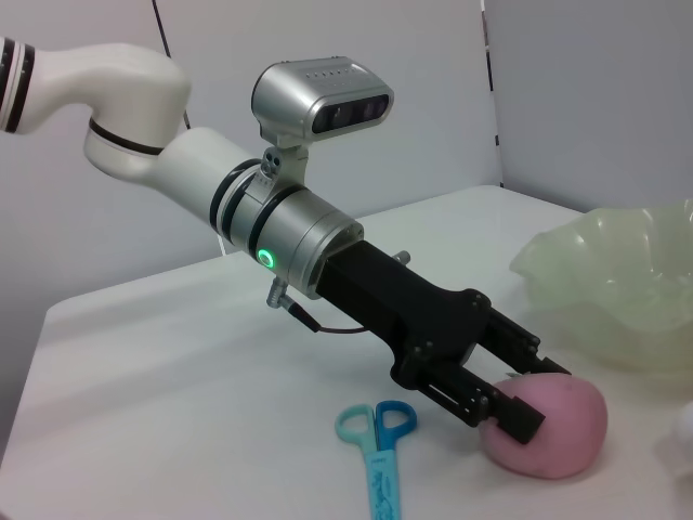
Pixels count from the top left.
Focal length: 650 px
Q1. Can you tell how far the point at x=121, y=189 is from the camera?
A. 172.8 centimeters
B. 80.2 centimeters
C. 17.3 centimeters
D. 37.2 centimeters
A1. B.

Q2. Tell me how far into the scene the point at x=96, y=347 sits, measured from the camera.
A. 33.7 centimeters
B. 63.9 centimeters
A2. B.

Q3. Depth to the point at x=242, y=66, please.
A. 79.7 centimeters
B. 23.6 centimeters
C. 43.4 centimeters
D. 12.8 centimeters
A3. A.

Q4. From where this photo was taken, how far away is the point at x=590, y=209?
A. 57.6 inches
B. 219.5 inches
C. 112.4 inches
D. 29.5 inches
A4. D.

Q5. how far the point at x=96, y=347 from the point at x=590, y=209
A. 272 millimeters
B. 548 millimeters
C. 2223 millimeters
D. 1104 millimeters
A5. B.

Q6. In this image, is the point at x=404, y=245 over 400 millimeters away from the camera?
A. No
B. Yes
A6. B.

